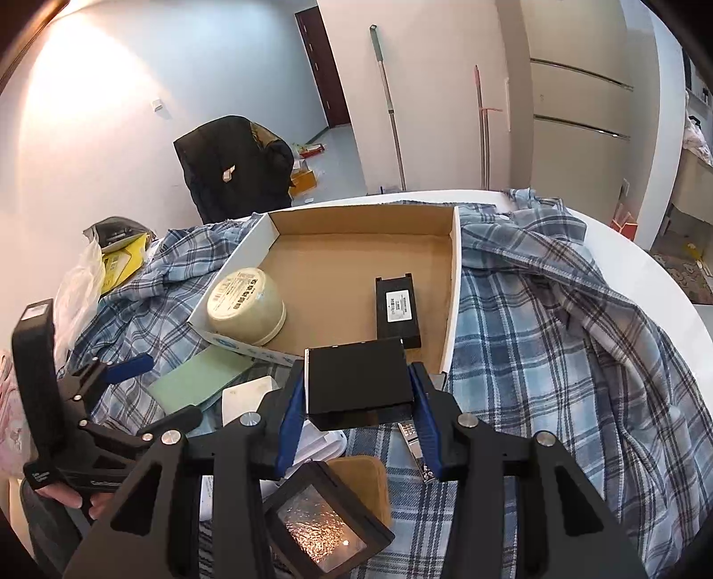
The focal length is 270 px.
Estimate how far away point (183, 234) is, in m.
0.461
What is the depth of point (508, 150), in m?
1.249
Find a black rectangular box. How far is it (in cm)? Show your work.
Pixel: (355, 385)
Edge pixels: (305, 392), (409, 378)
Size in pixels = √((409 - 305)² + (392 - 378)²) = 105 px
True size ≈ 4.0 cm
Depth = focal length × true size / size in pixels = 270 × 4.0 / 105 = 10.3 cm
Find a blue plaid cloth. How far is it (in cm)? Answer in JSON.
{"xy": [553, 350], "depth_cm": 17.8}
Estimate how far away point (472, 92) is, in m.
1.067
